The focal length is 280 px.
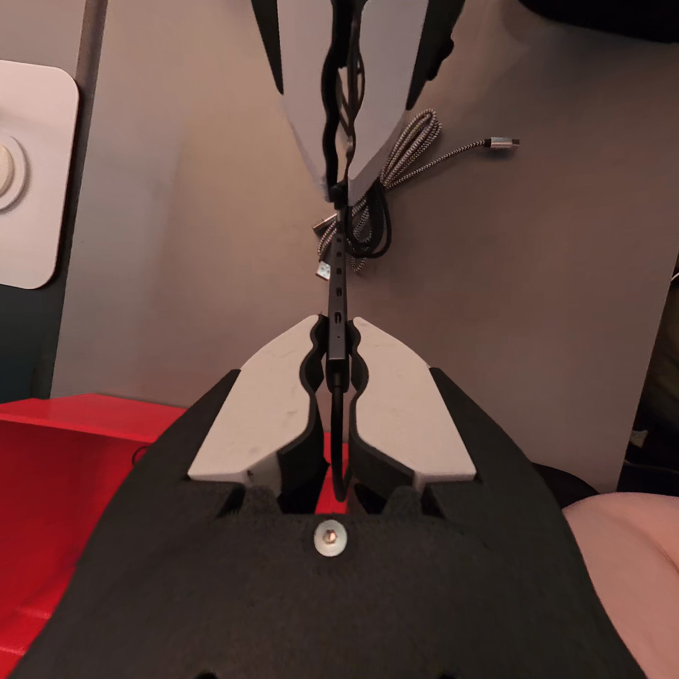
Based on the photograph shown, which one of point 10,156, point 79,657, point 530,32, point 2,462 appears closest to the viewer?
point 79,657

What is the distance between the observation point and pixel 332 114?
0.147 meters

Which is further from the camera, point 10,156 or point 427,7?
point 10,156

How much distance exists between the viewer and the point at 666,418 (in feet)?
1.141

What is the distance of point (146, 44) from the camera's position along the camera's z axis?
0.935 feet

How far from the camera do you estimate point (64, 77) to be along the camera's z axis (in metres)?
0.289

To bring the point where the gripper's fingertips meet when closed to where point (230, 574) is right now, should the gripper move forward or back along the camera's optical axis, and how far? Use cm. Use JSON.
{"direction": "back", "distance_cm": 9.8}

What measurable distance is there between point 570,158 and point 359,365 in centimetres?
31.2

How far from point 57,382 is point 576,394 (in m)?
0.528

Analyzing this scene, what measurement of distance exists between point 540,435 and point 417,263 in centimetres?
20.1

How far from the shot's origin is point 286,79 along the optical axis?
14.0 cm

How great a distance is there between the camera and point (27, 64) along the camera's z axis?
29.2cm

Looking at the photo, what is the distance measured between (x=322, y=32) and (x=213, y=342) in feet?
0.817

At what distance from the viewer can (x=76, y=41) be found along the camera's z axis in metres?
0.290

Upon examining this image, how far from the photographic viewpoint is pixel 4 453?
0.237 meters

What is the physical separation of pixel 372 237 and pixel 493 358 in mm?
161

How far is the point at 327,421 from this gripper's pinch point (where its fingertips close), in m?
0.170

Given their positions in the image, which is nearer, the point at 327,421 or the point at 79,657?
the point at 79,657

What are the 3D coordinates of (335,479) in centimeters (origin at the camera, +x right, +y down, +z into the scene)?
(-0.2, 6.0, 12.2)

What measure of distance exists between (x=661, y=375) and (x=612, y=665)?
0.410 meters

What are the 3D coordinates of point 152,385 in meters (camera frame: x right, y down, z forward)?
(-0.196, 0.048, 0.299)

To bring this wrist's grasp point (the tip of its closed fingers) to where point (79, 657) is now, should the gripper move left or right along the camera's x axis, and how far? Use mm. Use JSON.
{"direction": "left", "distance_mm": 34}

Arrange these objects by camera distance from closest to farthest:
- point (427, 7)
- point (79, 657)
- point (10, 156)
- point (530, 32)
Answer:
1. point (79, 657)
2. point (427, 7)
3. point (530, 32)
4. point (10, 156)

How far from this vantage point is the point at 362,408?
80mm

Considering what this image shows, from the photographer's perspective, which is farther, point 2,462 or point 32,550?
point 32,550

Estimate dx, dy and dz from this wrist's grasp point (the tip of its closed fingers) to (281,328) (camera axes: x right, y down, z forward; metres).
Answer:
(-0.058, -0.002, 0.143)

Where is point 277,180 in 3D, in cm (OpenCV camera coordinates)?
(-6.2, -15.6, 28.1)
